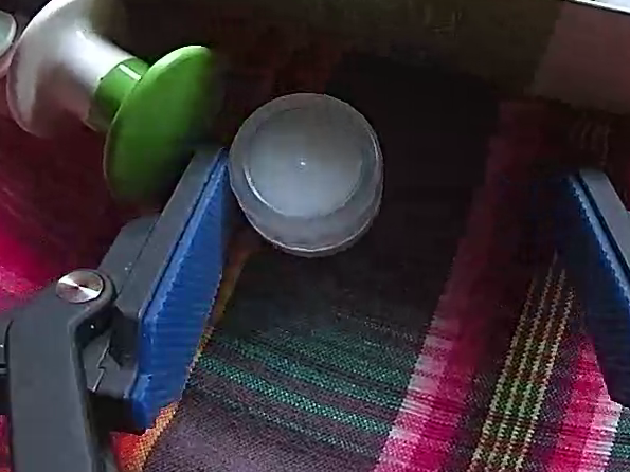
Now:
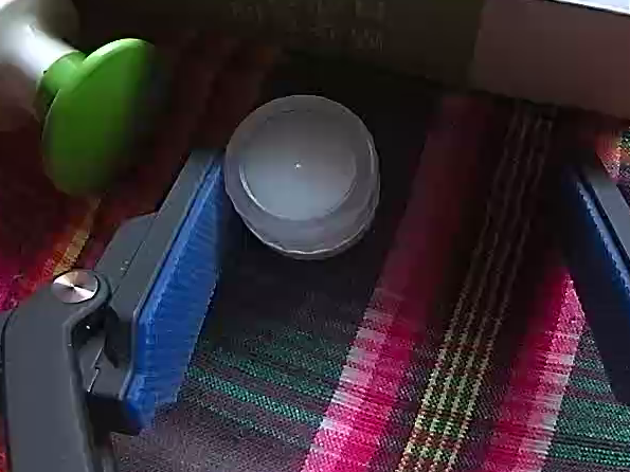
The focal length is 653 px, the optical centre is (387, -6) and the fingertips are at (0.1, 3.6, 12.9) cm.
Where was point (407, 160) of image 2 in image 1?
[472, 165]
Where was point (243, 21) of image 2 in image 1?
[302, 27]
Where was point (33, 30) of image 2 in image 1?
[85, 33]
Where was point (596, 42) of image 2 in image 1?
out of view
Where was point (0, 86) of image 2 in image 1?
[51, 90]
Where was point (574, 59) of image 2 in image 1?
out of view
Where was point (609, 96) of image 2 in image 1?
out of view
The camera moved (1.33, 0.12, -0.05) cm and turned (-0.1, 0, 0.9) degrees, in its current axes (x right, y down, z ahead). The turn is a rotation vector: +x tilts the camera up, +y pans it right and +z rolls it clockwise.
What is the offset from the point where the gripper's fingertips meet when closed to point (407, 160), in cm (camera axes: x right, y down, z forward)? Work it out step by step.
Match in image 1: (472, 165)
Lens distortion: small
With the camera's turn undone = (472, 165) rotated by (0.1, 0, -0.9) degrees = (475, 162)
Parallax in x = 475 − 407 = 68 px
Pixels from centre = 475 − 387 = 88 px
Depth = (focal length × move right − pixels from centre × move ahead) ÷ parallax = (653 × 1.33 − 88 × (-0.05)) ÷ 68 = (868.49 − (-4.4)) ÷ 68 = 872.89 ÷ 68 = 12.8 cm
Right of the camera = (x − centre x) × depth ÷ focal length = (407 − 387) × 12.8 ÷ 653 = 0.4 cm
Down from the camera = (y − centre y) × depth ÷ focal length = (160 − (-6)) × 12.8 ÷ 653 = 3.3 cm
Offset = (right, down, depth) − fingertips = (0.4, 3.3, 12.8) − (0.1, 3.6, 12.9) = (0.3, -0.3, -0.1) cm
If I closed now, would that point be between the fingertips? yes
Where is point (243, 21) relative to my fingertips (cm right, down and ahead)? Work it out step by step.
Match in image 1: (302, 27)
Lens distortion: small
With the camera's turn undone = (302, 27) rotated by (0.1, 0, -0.9) degrees = (303, 27)
Parallax in x = 303 − 243 = 60 px
Pixels from centre = 303 − 387 = -84 px
Depth = (focal length × move right − pixels from centre × move ahead) ÷ parallax = (653 × 1.33 − (-84) × (-0.05)) ÷ 60 = (868.49 − 4.2) ÷ 60 = 864.29 ÷ 60 = 14.4 cm
Right of the camera = (x − centre x) × depth ÷ focal length = (243 − 387) × 14.4 ÷ 653 = -3.2 cm
Down from the camera = (y − centre y) × depth ÷ focal length = (21 − (-6)) × 14.4 ÷ 653 = 0.6 cm
Offset = (right, down, depth) − fingertips = (-3.2, 0.6, 14.4) − (0.1, 3.6, 12.9) = (-3.3, -3.0, 1.5) cm
If I closed now, would that point be between the fingertips? no
